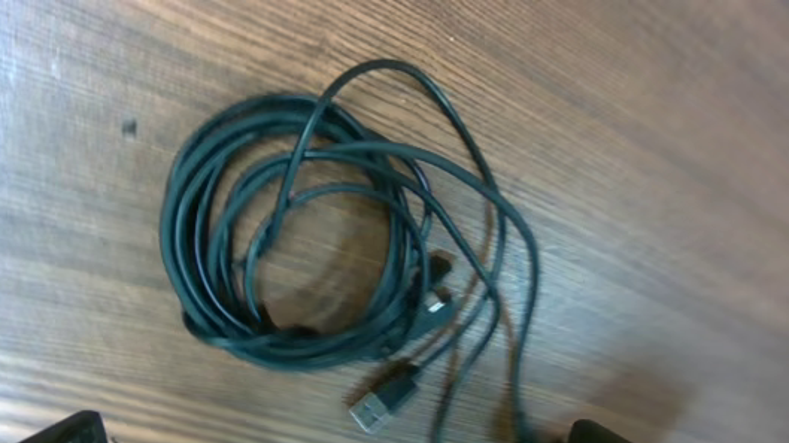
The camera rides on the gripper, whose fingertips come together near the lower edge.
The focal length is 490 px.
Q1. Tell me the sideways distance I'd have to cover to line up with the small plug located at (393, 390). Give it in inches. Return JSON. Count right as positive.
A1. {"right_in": 0.9}

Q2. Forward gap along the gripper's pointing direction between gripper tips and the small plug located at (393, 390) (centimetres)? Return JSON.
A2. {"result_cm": 9.3}

